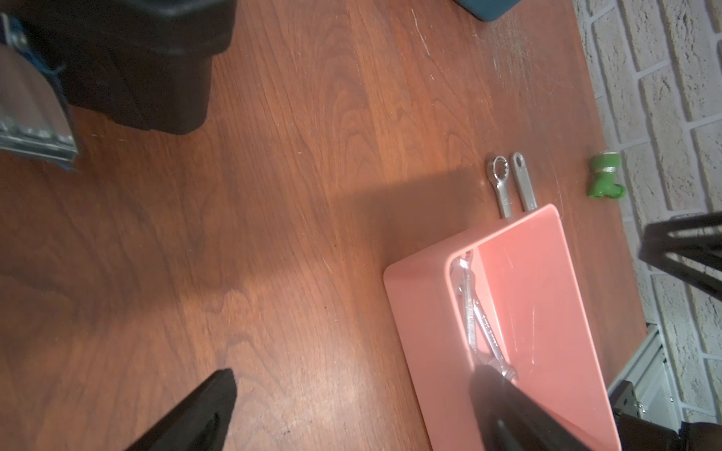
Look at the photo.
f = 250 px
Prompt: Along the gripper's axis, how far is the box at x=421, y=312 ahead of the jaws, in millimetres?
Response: roughly 80 millimetres

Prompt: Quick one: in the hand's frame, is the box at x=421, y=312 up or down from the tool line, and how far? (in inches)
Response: 2.0 inches down

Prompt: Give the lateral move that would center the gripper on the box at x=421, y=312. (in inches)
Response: 1.9 inches right

